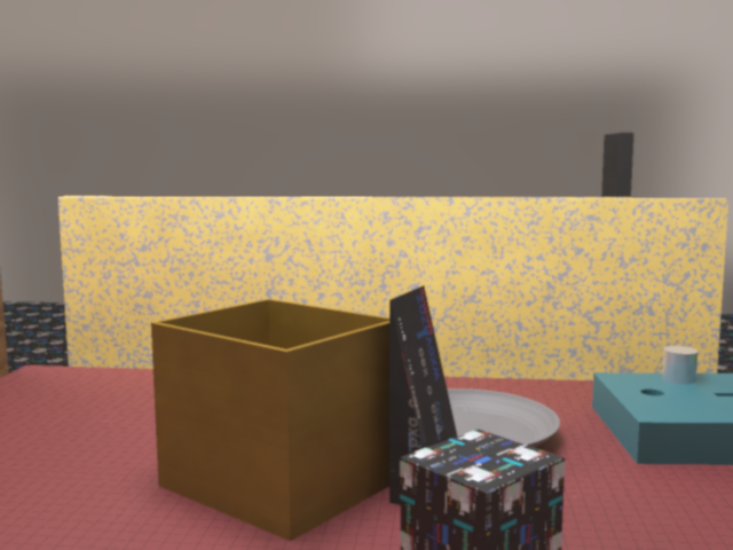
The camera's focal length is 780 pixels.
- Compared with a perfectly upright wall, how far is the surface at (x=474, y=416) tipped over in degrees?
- 89°
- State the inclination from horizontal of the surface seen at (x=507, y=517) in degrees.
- 90°
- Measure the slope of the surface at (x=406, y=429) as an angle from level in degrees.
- 90°
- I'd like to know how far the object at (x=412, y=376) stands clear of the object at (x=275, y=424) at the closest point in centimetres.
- 1 cm
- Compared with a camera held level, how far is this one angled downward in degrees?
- 9°
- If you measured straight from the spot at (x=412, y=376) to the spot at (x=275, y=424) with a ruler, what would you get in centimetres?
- 13 cm
